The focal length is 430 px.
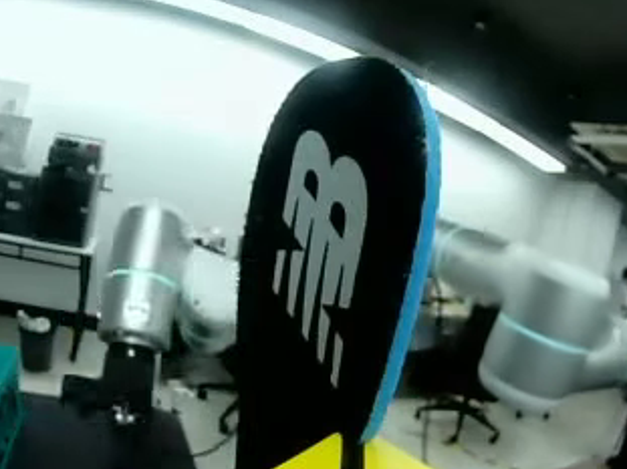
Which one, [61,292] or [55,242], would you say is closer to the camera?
[55,242]

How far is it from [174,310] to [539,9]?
335.5cm

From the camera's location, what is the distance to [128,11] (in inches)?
106.91

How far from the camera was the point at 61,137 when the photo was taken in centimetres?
236.7

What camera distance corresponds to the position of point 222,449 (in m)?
1.975

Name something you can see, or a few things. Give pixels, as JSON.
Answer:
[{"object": "insole", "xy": [339, 242]}]

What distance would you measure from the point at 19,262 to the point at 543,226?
536.9cm

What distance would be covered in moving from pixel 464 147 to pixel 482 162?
29.4 cm

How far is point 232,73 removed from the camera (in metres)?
3.086

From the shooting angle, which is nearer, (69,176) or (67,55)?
(69,176)

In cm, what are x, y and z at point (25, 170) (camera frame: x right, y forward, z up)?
(-187.0, 227.8, 45.5)

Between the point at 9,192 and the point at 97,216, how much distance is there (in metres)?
0.725

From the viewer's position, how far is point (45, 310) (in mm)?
2727

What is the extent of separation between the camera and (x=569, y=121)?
11.702 ft

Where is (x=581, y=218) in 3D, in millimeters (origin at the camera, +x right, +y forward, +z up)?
(3166, 4351, 254)

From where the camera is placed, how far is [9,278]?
2.593 meters

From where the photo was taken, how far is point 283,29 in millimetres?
2735
